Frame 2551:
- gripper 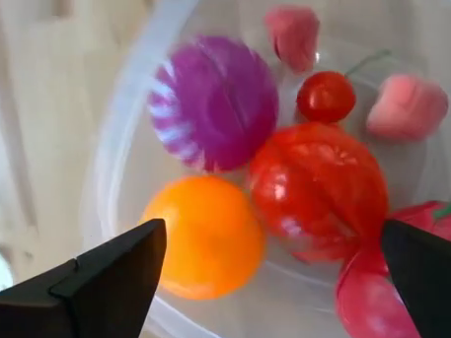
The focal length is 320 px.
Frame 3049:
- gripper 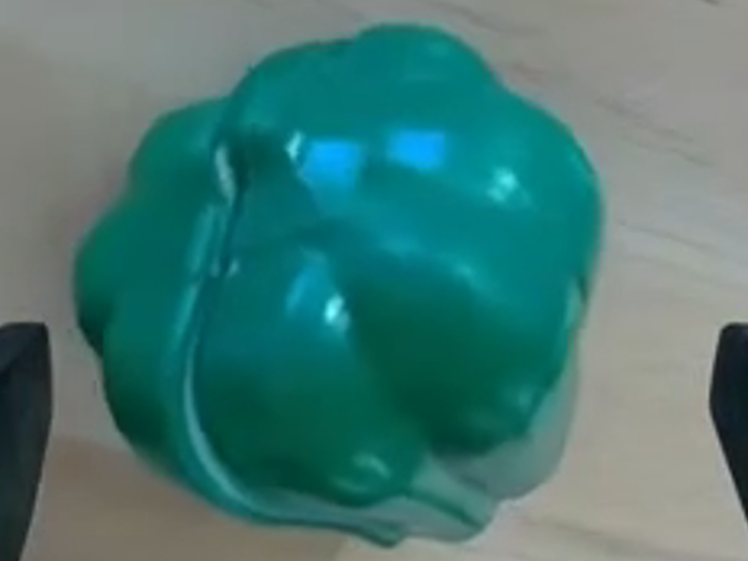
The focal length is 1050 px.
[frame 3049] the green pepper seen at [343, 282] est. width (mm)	46
